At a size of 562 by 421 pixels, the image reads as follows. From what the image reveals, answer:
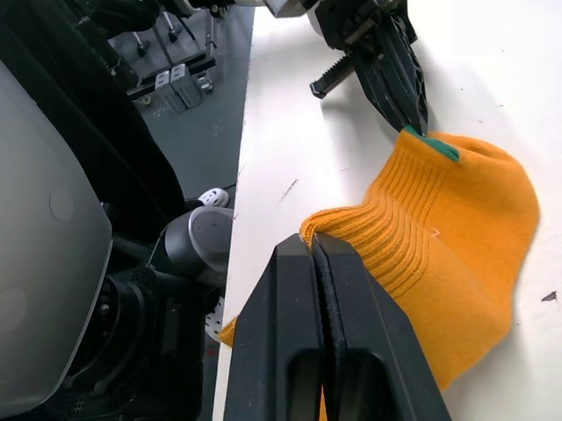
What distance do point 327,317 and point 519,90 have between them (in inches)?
8.70

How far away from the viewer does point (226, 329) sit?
0.11 m

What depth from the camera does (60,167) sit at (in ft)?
0.65

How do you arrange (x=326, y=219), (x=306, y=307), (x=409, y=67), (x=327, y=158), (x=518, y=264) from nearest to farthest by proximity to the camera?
(x=306, y=307) → (x=326, y=219) → (x=518, y=264) → (x=409, y=67) → (x=327, y=158)

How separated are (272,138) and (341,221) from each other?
166mm

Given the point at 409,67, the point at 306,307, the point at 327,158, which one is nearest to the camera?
the point at 306,307

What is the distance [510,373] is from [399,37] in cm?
17.8

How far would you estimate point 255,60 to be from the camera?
0.34 metres

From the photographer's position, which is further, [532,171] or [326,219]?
[532,171]

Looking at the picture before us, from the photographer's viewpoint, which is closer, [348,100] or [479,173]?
[479,173]

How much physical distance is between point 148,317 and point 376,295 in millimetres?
269

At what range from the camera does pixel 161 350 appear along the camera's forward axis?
284 millimetres

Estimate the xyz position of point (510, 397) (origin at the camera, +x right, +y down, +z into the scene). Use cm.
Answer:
(8.8, 7.2, 13.1)

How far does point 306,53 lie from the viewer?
0.32 meters

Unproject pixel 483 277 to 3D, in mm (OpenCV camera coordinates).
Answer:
(90, 30, 151)

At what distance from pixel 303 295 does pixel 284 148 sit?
0.20 metres

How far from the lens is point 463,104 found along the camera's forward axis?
0.22 meters

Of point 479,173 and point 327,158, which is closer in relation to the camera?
point 479,173

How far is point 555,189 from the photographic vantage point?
16.8cm

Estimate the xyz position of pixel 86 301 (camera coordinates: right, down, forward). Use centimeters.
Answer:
(-11.9, 5.6, 20.9)

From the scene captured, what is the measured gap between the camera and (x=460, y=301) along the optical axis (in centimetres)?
13.0

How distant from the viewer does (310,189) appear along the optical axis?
0.23m

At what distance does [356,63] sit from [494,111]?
0.09 m
